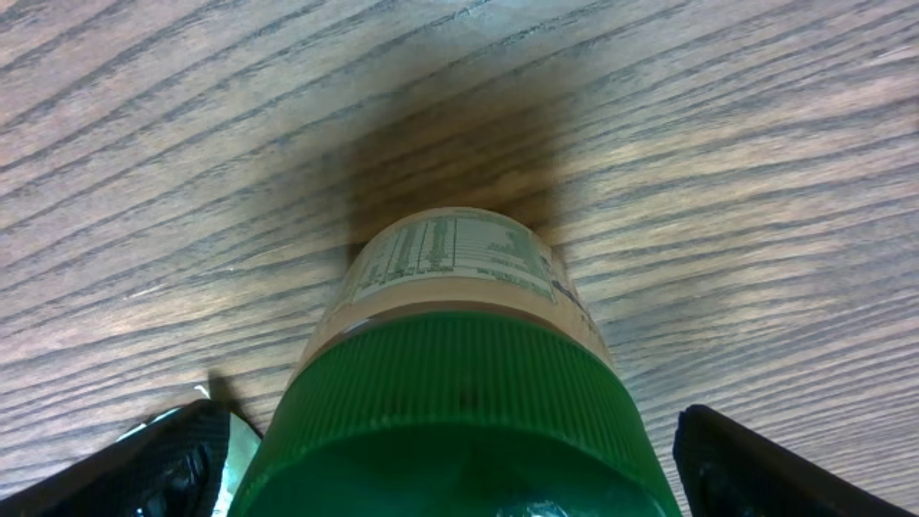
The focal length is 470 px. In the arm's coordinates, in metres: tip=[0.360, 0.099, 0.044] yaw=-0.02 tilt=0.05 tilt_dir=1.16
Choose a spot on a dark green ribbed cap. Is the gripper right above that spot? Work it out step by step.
Dark green ribbed cap: at (457, 415)
Where the gripper would land: (452, 310)
Error right in the picture ≈ 0.001 m
Error up in the picture ≈ 0.024 m (as if seen from straight overhead; perspective puts the point's pixel below the landing spot)
Picture right, in the arm's axes = (cos(yaw), sin(yaw)) = (cos(-0.02), sin(-0.02)) = (1.000, -0.020)
Picture up, in the arm's axes = (-sin(yaw), cos(yaw)) = (0.020, 1.000)
Move = error right × picture right + error up × picture up = 0.001 × (1.000, -0.020) + 0.024 × (0.020, 1.000) = (0.001, 0.024) m
New position = tip + move = (0.360, 0.099) + (0.001, 0.024) = (0.361, 0.123) m
Distance to move = √(0.001² + 0.024²) = 0.024 m
Lined up (within 0.02 m)? 0.024 ≥ 0.02, so no
